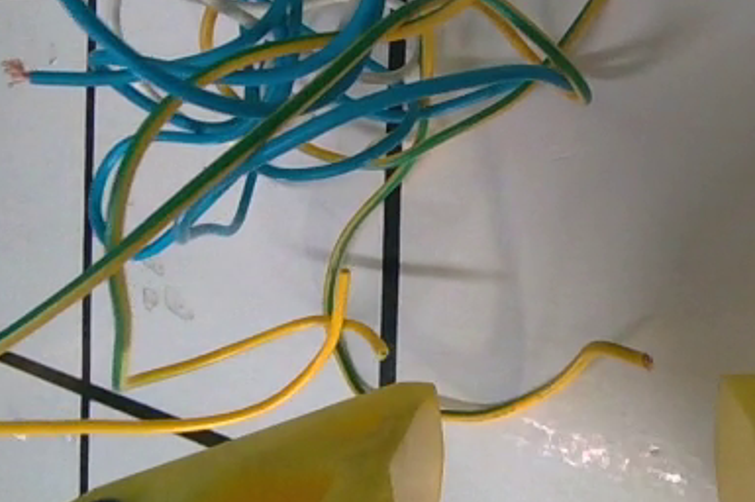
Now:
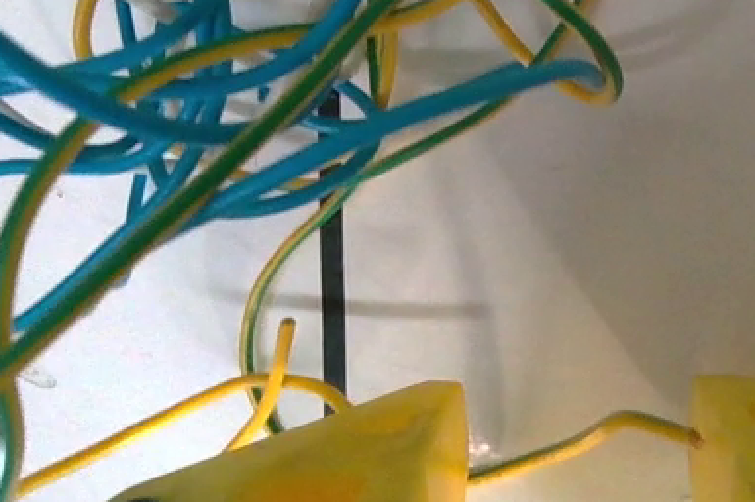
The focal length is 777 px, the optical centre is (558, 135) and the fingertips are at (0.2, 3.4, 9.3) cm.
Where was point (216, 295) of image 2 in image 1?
[310, 254]
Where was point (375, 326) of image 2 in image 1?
[424, 285]
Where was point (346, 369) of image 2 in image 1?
[397, 320]
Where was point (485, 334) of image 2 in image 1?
[508, 296]
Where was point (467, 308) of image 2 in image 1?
[494, 274]
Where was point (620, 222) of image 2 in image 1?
[612, 206]
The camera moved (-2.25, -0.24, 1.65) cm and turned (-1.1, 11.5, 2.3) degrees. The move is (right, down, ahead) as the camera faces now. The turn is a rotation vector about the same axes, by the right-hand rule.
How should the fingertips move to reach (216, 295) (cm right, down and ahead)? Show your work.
Match in image 1: (310, 254)
Lens distortion: small
Corrected for the turn = (310, 254) rotated by (1.1, -11.5, -2.3) degrees = (130, 263)
Disparity in x = 130 − 216 = -86 px
Pixels from centre = 130 − 558 = -428 px
Depth = (focal length × move right − pixels from centre × move ahead) ÷ disparity = (777 × (-2.25) − (-428) × 1.65) ÷ (-86) = (-1748.25 − (-706.2)) ÷ (-86) = -1042.05 ÷ (-86) = 12.1 cm
Right of the camera = (x − centre x) × depth ÷ focal length = (216 − 558) × 12.1 ÷ 777 = -5.3 cm
Down from the camera = (y − centre y) × depth ÷ focal length = (295 − 135) × 12.1 ÷ 777 = 2.5 cm
Offset = (right, down, depth) − fingertips = (-5.3, 2.5, 12.1) − (0.2, 3.4, 9.3) = (-5.5, -0.9, 2.8) cm
Between the fingers? no
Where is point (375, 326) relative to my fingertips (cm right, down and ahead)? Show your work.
Match in image 1: (424, 285)
Lens distortion: small
Corrected for the turn = (424, 285) rotated by (1.1, -11.5, -2.3) degrees = (263, 286)
Disparity in x = 263 − 375 = -112 px
Pixels from centre = 263 − 558 = -295 px
Depth = (focal length × move right − pixels from centre × move ahead) ÷ disparity = (777 × (-2.25) − (-295) × 1.65) ÷ (-112) = (-1748.25 − (-486.75)) ÷ (-112) = -1261.5 ÷ (-112) = 11.3 cm
Right of the camera = (x − centre x) × depth ÷ focal length = (375 − 558) × 11.3 ÷ 777 = -2.7 cm
Down from the camera = (y − centre y) × depth ÷ focal length = (326 − 135) × 11.3 ÷ 777 = 2.8 cm
Offset = (right, down, depth) − fingertips = (-2.7, 2.8, 11.3) − (0.2, 3.4, 9.3) = (-2.9, -0.6, 2.0) cm
Between the fingers? no
